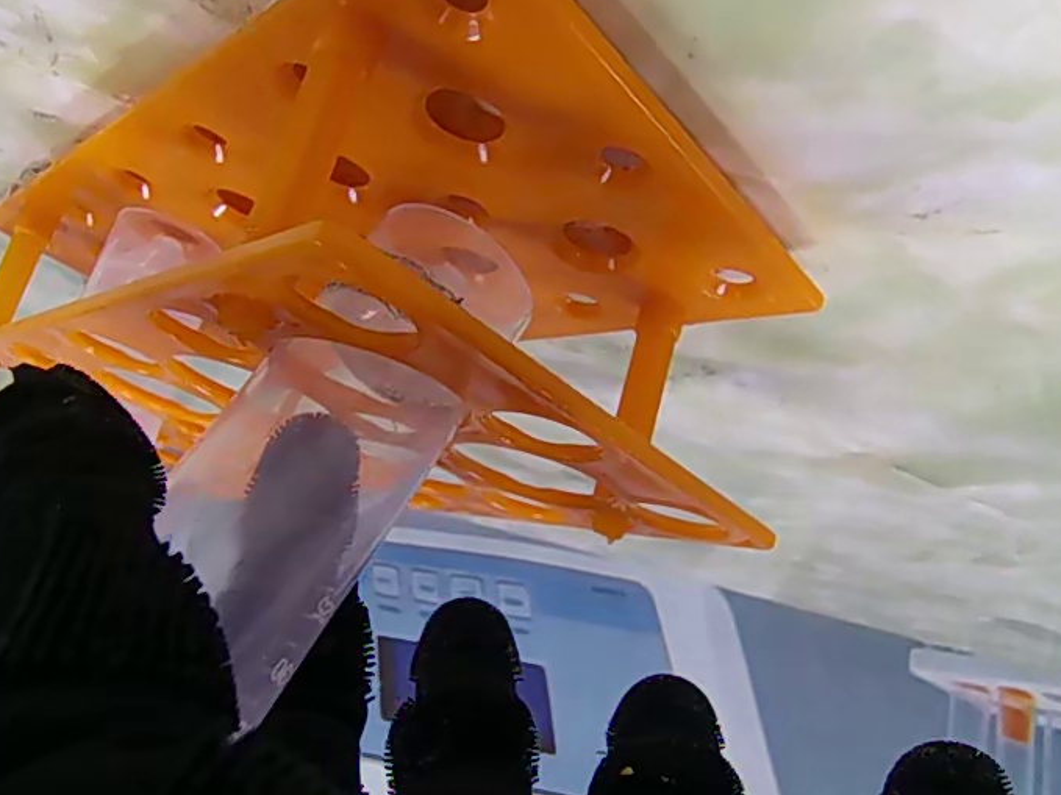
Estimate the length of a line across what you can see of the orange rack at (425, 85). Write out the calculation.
Actual size ~ 15.1 cm
Edges: (81, 143), (816, 289)
Apparent size = sqrt((816 - 81)**2 + (289 - 143)**2) = 749 px
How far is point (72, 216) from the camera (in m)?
0.213
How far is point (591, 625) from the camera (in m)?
0.682
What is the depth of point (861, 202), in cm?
14.0
